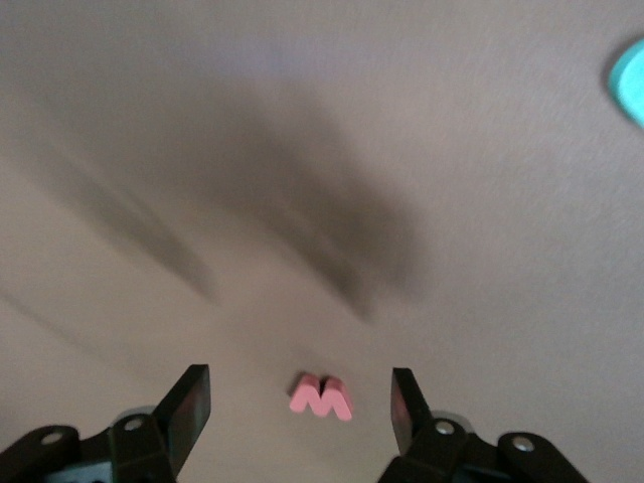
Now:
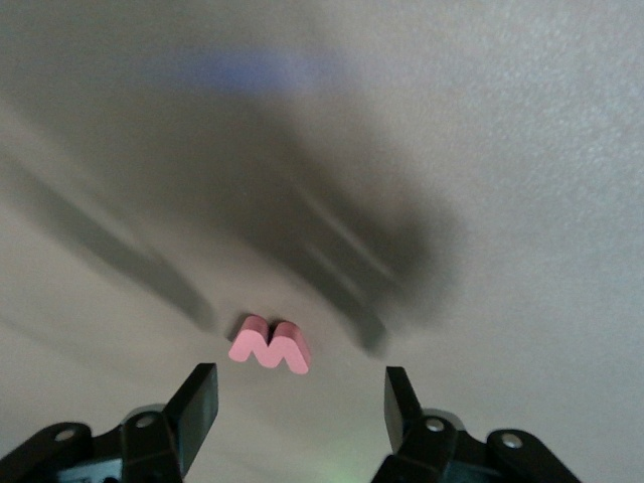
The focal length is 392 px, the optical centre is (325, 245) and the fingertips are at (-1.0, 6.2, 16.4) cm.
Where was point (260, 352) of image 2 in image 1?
[314, 403]
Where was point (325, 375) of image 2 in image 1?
[364, 420]
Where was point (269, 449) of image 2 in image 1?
out of view
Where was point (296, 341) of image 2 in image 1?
[342, 393]
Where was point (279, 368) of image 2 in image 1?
[329, 416]
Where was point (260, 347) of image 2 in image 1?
[314, 399]
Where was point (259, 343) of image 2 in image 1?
[313, 396]
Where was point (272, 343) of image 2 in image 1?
[323, 395]
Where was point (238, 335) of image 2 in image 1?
[297, 390]
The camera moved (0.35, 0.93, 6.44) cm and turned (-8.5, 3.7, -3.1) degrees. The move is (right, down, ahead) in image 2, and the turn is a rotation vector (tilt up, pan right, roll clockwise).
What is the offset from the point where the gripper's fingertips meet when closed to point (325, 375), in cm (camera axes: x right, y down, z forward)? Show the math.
Same point in image 1: (364, 420)
Lens distortion: small
Corrected for the turn = (364, 420) rotated by (8.5, -3.7, 3.1) degrees = (330, 355)
Parallax in y = 355 − 375 = -20 px
Pixels from centre = 355 − 245 = 110 px
Depth = (focal length × move down − pixels from centre × move ahead) ÷ parallax = (392 × 0.93 − 110 × 6.44) ÷ (-20) = (364.56 − 708.4) ÷ (-20) = -343.84 ÷ (-20) = 17.2 cm
Right of the camera = (x − centre x) × depth ÷ focal length = (325 − 325) × 17.2 ÷ 392 = 0.0 cm
Down from the camera = (y − centre y) × depth ÷ focal length = (375 − 245) × 17.2 ÷ 392 = 5.7 cm
Offset = (right, down, depth) − fingertips = (0.0, 5.7, 17.2) − (-1.0, 6.2, 16.4) = (1.0, -0.5, 0.8) cm
Between the fingers? maybe
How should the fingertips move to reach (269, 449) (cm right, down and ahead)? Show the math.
Same point in image 1: out of view, so can't triangulate
Estimated depth ≈ 23.9 cm
Right of the camera = (x − centre x) × depth ÷ focal length = (269 − 325) × 23.9 ÷ 392 = -3.4 cm
Down from the camera = (y − centre y) × depth ÷ focal length = (449 − 245) × 23.9 ÷ 392 = 12.4 cm
Offset = (right, down, depth) − fingertips = (-3.4, 12.4, 23.9) − (-1.0, 6.2, 16.4) = (-2.4, 6.2, 7.5) cm
Between the fingers? no
